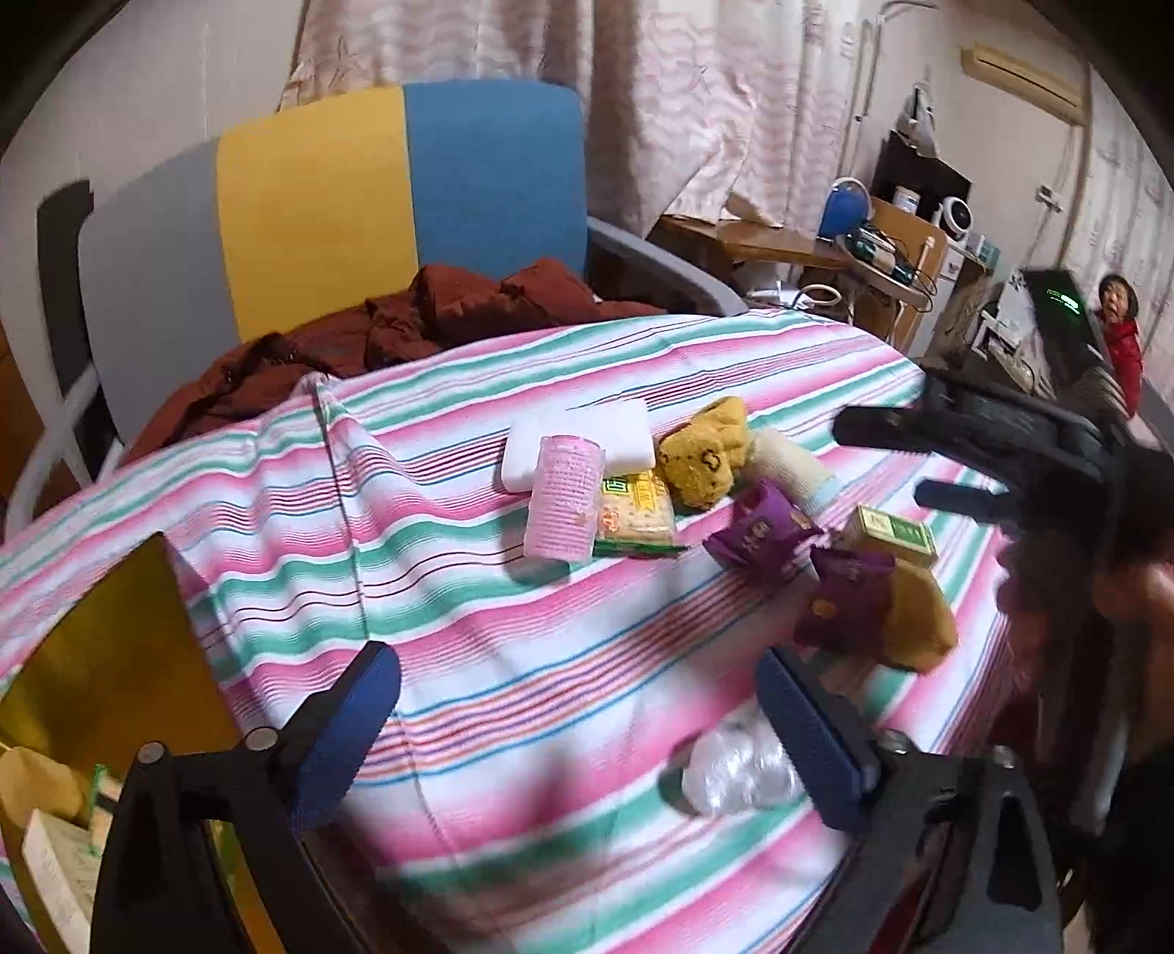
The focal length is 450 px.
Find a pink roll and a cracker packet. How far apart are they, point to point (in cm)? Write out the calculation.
Pink roll: pixel (563, 507), depth: about 22.0 cm
Cracker packet: pixel (635, 514), depth: about 26.8 cm
Difference across the image: about 4.2 cm
Depth difference = 26.8 - 22.0 = 4.8 cm
Total distance = sqrt(difference across the image^2 + depth difference^2) = sqrt(4.2^2 + 4.8^2) = 6.4 cm
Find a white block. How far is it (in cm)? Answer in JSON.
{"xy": [623, 431], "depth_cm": 28.2}
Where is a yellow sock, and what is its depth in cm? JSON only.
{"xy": [705, 456], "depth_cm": 26.8}
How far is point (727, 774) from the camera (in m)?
0.16
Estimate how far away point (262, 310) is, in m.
0.63
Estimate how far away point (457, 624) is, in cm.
21.7
